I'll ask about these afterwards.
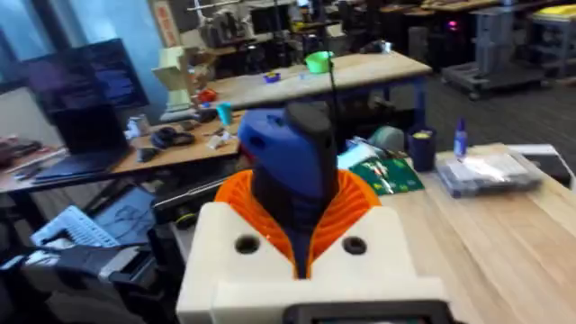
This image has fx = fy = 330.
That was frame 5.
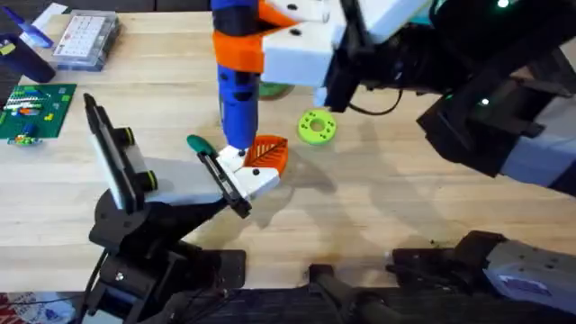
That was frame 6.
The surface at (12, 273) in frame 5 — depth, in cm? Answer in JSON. {"value_cm": 48.0}
